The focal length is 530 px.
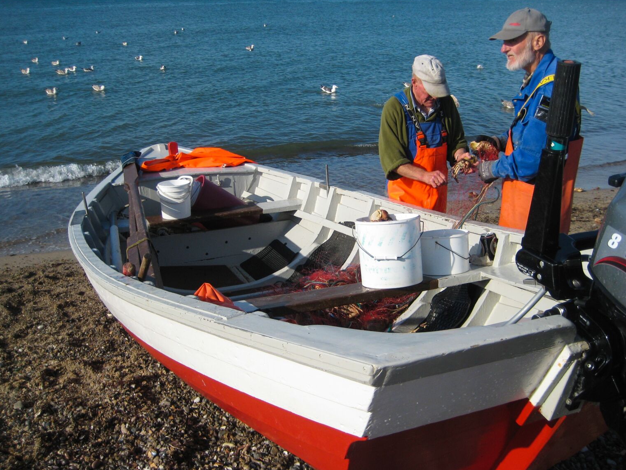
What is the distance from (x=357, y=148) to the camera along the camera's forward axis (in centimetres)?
1448

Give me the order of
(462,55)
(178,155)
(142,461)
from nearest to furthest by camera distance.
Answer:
(142,461), (178,155), (462,55)

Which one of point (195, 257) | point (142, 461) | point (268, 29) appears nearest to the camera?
point (142, 461)

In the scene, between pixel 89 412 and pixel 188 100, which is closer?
pixel 89 412

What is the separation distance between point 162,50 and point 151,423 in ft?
107

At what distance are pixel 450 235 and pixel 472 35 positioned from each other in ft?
149

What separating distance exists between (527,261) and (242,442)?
223 cm

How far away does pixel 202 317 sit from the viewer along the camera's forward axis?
9.02ft

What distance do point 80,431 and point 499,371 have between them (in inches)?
114

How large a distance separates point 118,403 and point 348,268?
2140 mm

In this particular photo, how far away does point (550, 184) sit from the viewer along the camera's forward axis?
2.28 meters

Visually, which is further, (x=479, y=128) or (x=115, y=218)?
(x=479, y=128)

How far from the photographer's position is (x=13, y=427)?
3737 mm

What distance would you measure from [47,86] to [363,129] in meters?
14.3

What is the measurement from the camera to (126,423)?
376 cm

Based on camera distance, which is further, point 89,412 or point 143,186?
point 143,186

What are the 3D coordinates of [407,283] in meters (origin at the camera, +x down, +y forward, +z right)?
(0.29, 3.19, 0.57)

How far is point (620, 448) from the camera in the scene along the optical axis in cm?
346

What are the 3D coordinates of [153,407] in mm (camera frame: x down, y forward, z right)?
(1283, 3950, -1191)

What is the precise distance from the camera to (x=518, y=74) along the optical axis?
79.7ft

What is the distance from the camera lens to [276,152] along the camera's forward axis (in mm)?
14250

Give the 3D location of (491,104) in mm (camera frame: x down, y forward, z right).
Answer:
(-4629, 18668, 6356)

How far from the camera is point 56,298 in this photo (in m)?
5.95
